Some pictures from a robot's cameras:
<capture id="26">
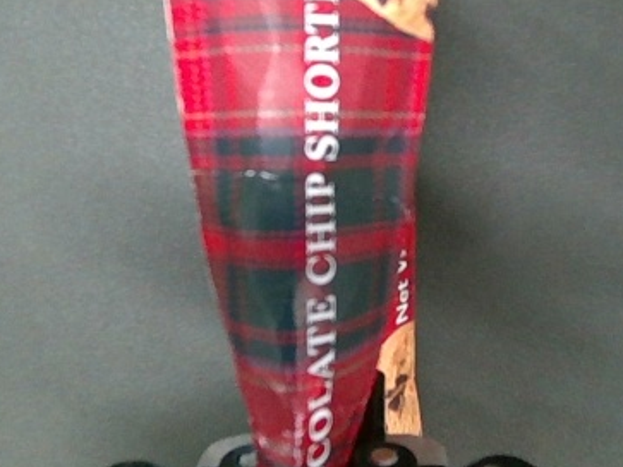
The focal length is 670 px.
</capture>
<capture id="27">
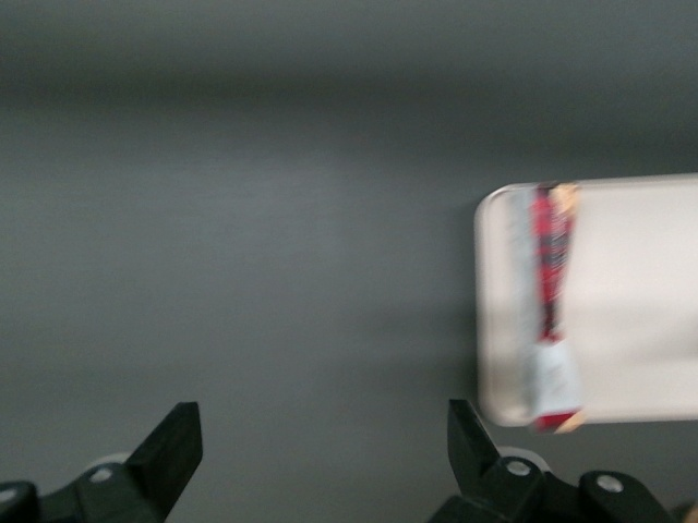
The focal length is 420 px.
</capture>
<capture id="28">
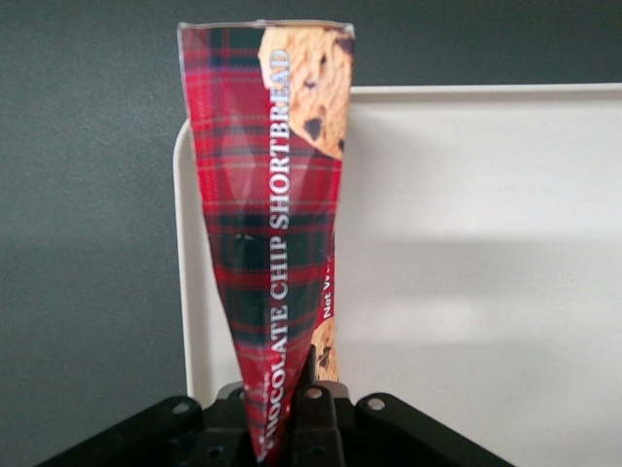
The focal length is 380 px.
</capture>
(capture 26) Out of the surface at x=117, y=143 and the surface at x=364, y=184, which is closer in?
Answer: Of the surface at x=117, y=143 and the surface at x=364, y=184, nearest the camera position is the surface at x=364, y=184.
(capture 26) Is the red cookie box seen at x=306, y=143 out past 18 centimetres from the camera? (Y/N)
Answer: N.
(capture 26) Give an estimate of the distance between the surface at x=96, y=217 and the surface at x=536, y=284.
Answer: Straight-line distance, the surface at x=96, y=217 to the surface at x=536, y=284: 13 centimetres.
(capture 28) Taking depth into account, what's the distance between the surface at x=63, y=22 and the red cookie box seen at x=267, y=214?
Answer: The direct distance between the surface at x=63, y=22 and the red cookie box seen at x=267, y=214 works out to 18 centimetres.
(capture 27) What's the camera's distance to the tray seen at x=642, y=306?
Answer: Along the camera's viewing axis, the tray seen at x=642, y=306 is 47 centimetres out.
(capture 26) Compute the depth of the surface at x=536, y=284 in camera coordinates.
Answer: Relative to the camera, the surface at x=536, y=284 sits at a depth of 19 centimetres.
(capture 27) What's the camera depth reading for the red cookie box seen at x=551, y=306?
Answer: Relative to the camera, the red cookie box seen at x=551, y=306 sits at a depth of 45 centimetres.
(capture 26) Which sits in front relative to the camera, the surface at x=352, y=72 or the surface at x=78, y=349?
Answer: Between the surface at x=352, y=72 and the surface at x=78, y=349, the one more in the foreground is the surface at x=352, y=72.
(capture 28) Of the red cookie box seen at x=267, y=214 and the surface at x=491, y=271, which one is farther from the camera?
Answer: Of the surface at x=491, y=271 and the red cookie box seen at x=267, y=214, the one sitting further away is the surface at x=491, y=271.
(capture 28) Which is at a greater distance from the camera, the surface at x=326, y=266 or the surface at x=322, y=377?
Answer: Looking at the surface at x=326, y=266 and the surface at x=322, y=377, the one further back is the surface at x=322, y=377.
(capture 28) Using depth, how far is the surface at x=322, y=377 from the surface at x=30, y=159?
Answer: The surface at x=30, y=159 lies at a distance from the surface at x=322, y=377 of about 18 centimetres.
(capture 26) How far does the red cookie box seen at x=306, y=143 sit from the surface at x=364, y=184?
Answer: Between the surface at x=364, y=184 and the red cookie box seen at x=306, y=143, the distance is 1 centimetre.
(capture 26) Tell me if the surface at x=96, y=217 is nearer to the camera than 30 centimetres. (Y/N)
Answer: Y.
